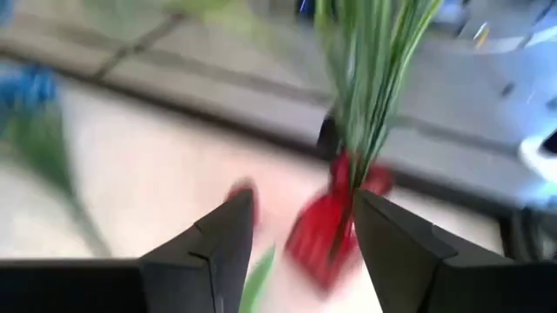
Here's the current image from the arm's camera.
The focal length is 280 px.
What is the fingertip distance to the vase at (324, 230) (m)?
Approximately 0.118 m.
